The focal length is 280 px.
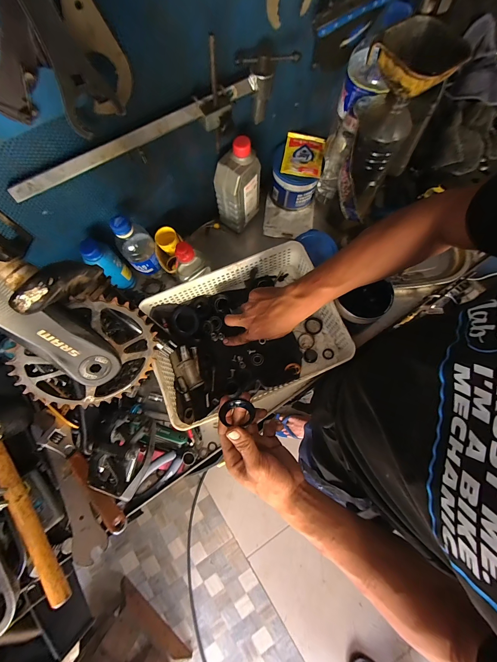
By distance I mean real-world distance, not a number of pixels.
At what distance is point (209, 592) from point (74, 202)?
4.877ft

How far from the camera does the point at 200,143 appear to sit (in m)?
0.480

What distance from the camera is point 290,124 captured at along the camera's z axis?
0.559 meters

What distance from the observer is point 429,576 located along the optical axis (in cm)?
31.5

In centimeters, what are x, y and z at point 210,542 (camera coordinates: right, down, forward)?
(-16.3, 91.6, 120.7)

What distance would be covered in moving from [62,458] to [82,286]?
361 millimetres

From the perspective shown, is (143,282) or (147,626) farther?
(147,626)

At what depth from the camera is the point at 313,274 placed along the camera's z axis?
42.7cm

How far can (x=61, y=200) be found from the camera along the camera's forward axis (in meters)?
0.406

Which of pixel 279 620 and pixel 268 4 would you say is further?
pixel 279 620

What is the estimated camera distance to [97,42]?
0.969 ft

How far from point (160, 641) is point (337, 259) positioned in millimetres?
1527

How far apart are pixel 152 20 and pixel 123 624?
1.643 m

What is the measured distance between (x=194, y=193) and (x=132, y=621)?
1509mm

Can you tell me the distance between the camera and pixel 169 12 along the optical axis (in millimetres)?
322

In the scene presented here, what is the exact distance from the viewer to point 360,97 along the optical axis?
1.402 ft

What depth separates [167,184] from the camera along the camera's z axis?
500 mm

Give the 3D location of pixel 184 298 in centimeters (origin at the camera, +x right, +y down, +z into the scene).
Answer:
(-12.7, -6.6, 55.4)

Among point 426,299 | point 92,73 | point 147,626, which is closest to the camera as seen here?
point 92,73

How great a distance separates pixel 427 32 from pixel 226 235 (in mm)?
425

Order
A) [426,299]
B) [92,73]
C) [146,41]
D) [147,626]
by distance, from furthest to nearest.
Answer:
[147,626], [426,299], [146,41], [92,73]

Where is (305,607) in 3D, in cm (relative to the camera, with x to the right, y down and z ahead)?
(23.2, 113.5, 114.1)

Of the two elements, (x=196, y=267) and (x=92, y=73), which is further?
(x=196, y=267)
